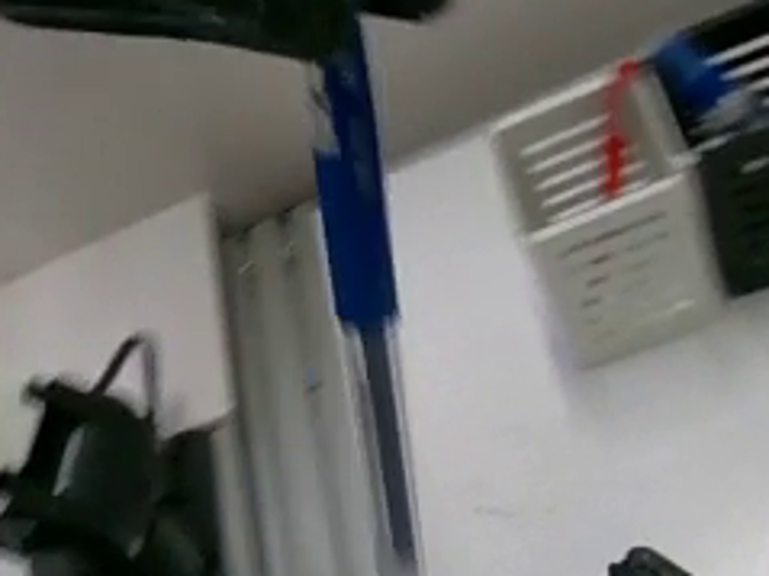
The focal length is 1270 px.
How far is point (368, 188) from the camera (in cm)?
19.3
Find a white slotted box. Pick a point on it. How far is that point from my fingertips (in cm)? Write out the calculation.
Where the fingertips would meet: pixel (293, 572), depth ≈ 14.9 cm
White slotted box: pixel (625, 265), depth ≈ 58.8 cm
Ahead = object depth − fingertip depth = 58.8 − 14.9 = 43.9 cm
Right of the fingertips ≈ 13.7 cm
Down from the fingertips ≈ -8.6 cm
Total distance = √(ahead² + right² + down²) = √(43.9² + 13.7² + (-8.6)²) = 46.8 cm
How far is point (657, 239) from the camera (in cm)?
57.7
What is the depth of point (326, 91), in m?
0.18
